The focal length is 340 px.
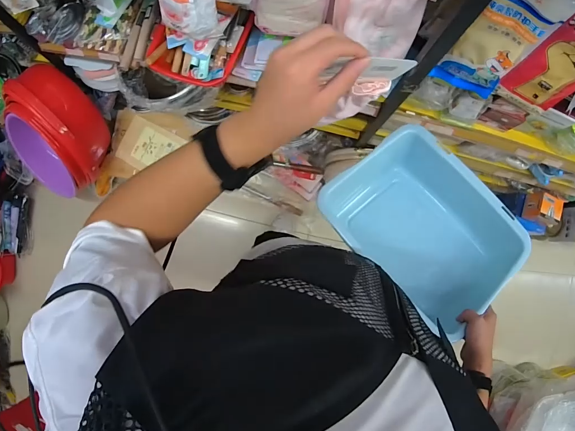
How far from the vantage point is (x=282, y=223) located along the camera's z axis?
144.3 centimetres

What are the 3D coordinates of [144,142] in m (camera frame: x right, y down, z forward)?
(-0.559, -0.263, 1.229)

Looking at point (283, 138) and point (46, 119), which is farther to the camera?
point (46, 119)

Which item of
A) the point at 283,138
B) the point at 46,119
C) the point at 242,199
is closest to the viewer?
the point at 283,138

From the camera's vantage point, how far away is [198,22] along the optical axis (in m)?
0.51

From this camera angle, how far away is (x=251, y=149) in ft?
1.07

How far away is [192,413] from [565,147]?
1090 mm

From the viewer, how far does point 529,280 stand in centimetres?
148.8

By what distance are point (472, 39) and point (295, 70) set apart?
0.38 m

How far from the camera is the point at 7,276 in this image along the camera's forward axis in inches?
49.49

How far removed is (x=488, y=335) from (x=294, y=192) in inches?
36.81

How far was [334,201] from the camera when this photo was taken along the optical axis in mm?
624

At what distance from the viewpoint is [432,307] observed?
0.62 m

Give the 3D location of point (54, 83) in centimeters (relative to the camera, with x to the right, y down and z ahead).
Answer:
(-90.2, -44.8, 101.1)

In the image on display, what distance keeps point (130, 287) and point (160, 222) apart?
12.5 centimetres

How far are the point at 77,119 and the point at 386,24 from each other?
108.8 cm

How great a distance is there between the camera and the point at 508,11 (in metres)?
0.36

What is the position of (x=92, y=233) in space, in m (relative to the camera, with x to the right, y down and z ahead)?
(-0.194, 0.025, 0.302)

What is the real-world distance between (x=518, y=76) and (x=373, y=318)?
1.748 feet

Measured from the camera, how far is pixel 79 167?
1.11m

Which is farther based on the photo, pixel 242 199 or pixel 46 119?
pixel 242 199

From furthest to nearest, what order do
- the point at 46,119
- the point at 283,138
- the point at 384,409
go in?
the point at 46,119 > the point at 283,138 > the point at 384,409
